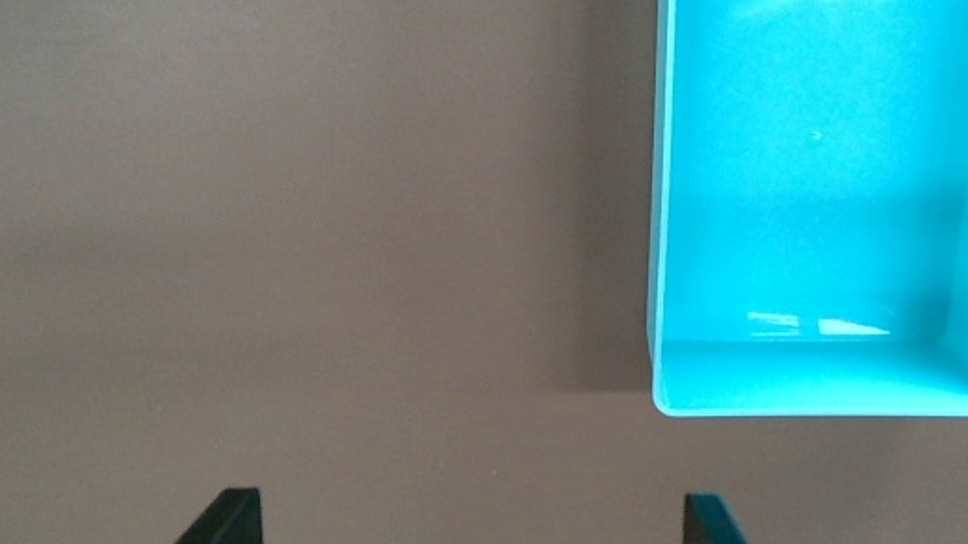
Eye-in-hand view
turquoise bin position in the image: x=667, y=134
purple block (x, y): No purple block in view.
